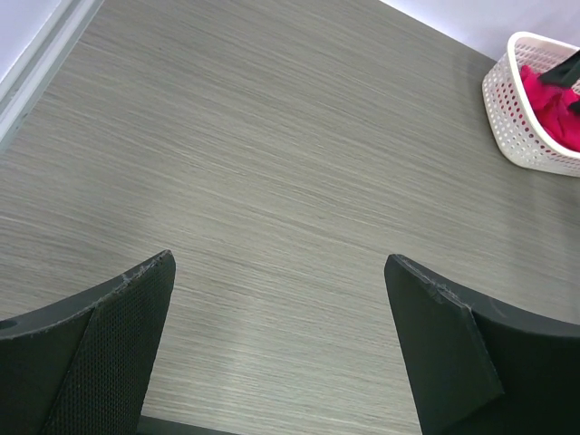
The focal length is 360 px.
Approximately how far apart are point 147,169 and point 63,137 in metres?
0.090

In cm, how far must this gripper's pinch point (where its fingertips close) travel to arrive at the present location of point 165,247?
25.4

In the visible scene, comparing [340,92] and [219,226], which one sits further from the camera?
[340,92]

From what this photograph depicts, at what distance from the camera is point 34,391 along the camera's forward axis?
2.63 inches

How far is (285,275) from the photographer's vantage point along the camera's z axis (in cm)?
40.1

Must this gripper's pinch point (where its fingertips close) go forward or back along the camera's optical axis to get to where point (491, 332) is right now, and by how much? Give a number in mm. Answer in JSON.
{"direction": "back", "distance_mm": 72}

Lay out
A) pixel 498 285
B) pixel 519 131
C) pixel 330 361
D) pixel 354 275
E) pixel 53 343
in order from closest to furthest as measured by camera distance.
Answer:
pixel 53 343 < pixel 330 361 < pixel 354 275 < pixel 498 285 < pixel 519 131

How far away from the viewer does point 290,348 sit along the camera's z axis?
37.6cm

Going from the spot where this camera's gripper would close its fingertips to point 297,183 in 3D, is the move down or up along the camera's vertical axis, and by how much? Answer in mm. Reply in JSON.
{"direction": "up", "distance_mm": 63}

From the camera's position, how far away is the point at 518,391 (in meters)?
0.068

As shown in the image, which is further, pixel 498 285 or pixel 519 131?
pixel 519 131

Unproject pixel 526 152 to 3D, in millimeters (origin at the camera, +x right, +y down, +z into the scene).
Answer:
(371, -105, 556)

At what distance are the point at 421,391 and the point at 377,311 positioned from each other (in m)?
0.318

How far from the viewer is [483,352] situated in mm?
80

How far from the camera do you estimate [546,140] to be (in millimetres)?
515

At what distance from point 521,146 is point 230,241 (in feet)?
1.565

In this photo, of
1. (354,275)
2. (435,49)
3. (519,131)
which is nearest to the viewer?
(354,275)

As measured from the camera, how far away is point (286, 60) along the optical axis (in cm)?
51.4

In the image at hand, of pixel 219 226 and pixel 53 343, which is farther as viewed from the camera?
pixel 219 226

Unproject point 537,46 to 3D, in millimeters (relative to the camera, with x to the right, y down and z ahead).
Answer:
(432, -302, 615)

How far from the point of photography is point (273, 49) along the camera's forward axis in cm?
51.2

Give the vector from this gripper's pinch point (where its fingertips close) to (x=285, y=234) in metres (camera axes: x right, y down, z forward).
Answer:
(-0.004, -0.001, 0.269)

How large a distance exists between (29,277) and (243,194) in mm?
223

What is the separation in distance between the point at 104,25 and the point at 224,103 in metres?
0.174

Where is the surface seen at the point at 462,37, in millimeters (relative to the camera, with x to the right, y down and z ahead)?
(329, -349, 674)

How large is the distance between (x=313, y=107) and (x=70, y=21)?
319 mm

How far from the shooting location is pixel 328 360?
385 mm
